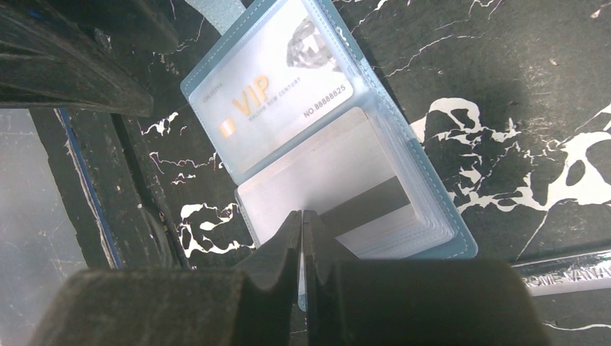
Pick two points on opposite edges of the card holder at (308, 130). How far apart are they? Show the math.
Actual span ≈ 9.8 cm
Edge pixels: (237, 200), (398, 109)
Span in pixels = √((398 - 237)² + (200 - 109)²) = 185 px
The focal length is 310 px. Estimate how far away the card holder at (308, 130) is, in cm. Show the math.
Distance = focal length × actual span / span in pixels = 310 × 9.8 / 185 = 16.4 cm
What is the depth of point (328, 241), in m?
0.10
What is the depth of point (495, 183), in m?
0.13
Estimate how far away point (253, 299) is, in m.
0.04
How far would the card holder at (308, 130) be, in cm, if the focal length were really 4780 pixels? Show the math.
Distance = focal length × actual span / span in pixels = 4780 × 9.8 / 185 = 253.2 cm
